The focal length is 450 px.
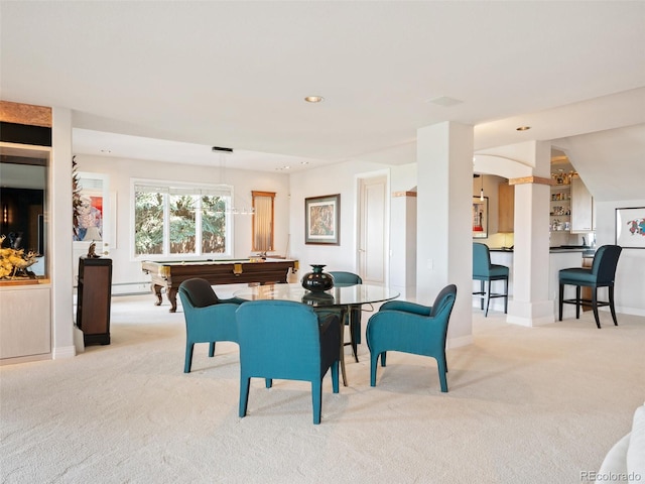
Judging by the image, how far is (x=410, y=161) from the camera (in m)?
7.45

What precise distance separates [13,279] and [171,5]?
3.30m

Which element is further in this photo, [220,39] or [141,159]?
[141,159]

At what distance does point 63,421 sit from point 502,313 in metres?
5.93

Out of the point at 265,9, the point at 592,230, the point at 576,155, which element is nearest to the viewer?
the point at 265,9

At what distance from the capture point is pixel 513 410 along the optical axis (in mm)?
3127

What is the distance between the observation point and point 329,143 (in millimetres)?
6016

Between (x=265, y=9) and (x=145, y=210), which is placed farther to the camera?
(x=145, y=210)

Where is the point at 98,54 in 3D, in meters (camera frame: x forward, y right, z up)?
(3.04, -1.51, 1.26)

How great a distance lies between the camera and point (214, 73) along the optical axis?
337 centimetres

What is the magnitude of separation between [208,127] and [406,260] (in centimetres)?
434

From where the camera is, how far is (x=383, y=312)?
11.8 feet

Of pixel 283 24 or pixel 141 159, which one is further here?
pixel 141 159

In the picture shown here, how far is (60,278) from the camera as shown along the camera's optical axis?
4395 millimetres

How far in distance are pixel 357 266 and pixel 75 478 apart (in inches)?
278

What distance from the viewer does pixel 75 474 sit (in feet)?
7.51

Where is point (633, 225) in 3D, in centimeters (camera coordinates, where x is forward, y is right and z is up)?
(686, 473, 25)

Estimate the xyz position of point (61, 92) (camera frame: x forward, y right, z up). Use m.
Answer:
(3.87, -2.23, 1.28)

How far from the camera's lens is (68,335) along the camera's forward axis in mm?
4445

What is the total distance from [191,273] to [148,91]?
3192mm

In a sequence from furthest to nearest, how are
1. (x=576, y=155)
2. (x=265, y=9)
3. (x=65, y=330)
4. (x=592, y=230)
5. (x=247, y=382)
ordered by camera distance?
1. (x=592, y=230)
2. (x=576, y=155)
3. (x=65, y=330)
4. (x=247, y=382)
5. (x=265, y=9)

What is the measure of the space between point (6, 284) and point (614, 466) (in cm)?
479

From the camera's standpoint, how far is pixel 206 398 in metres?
3.34
